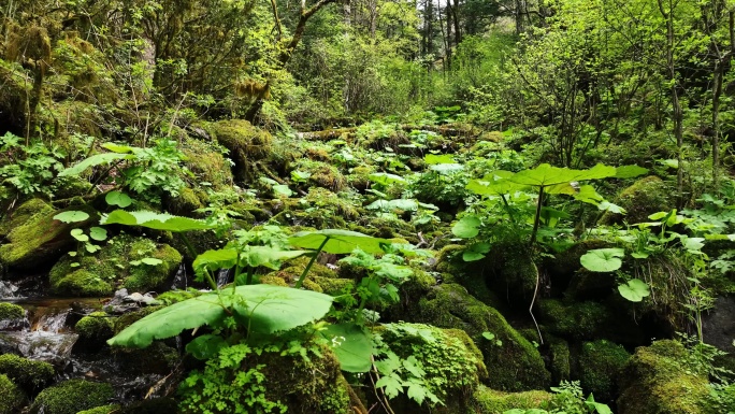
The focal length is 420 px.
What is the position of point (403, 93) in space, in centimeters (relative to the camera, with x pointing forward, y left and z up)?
(1634, -141, 447)

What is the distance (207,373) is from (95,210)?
435cm

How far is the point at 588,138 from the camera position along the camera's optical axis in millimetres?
7496

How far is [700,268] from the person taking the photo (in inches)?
163

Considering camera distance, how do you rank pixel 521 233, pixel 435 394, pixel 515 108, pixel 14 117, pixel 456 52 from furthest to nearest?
pixel 456 52
pixel 515 108
pixel 14 117
pixel 521 233
pixel 435 394

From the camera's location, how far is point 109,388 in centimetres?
294

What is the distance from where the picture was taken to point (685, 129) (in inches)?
266

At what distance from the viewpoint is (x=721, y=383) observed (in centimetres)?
339

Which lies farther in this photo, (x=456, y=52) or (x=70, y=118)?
(x=456, y=52)

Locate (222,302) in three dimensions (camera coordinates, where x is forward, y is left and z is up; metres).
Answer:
(1.94, 0.67, -0.45)

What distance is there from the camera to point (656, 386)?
3139 millimetres

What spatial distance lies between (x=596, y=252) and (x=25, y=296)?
606 cm

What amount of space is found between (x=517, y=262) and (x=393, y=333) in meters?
2.14

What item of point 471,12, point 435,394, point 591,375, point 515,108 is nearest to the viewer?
point 435,394

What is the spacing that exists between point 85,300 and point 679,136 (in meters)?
7.58

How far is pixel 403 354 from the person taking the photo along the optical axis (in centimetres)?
292

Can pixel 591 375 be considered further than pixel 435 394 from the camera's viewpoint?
Yes

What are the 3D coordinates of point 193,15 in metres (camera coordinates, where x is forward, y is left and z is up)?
(7.93, 3.31, 3.64)

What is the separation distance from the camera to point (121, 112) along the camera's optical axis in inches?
273

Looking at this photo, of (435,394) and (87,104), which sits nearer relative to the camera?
(435,394)

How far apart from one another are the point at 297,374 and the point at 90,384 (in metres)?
1.84

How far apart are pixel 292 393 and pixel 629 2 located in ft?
23.3

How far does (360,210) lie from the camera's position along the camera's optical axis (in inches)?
312
